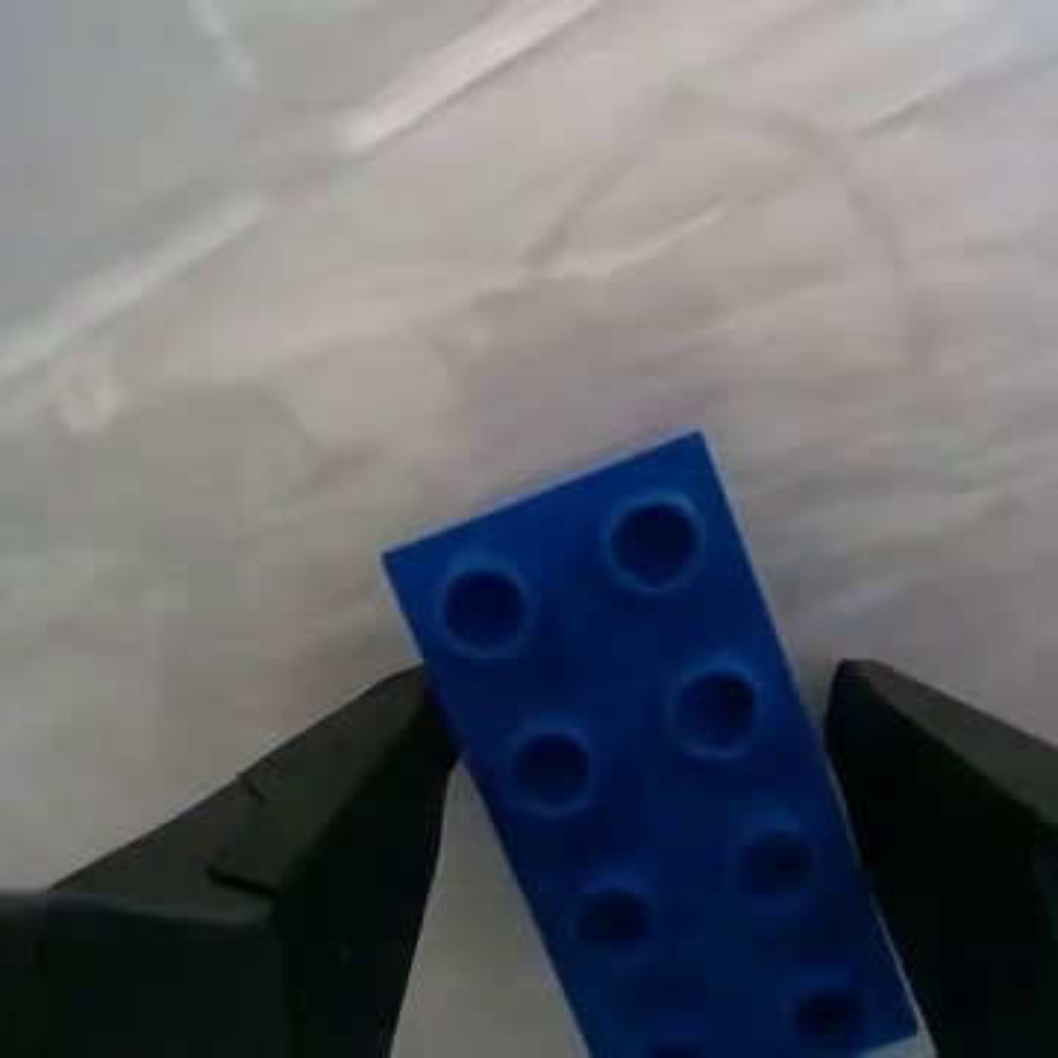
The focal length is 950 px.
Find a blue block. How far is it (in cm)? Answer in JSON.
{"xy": [580, 601], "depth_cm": 8.9}
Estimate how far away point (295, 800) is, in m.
0.071
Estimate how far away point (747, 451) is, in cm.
10.1
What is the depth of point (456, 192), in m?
0.098
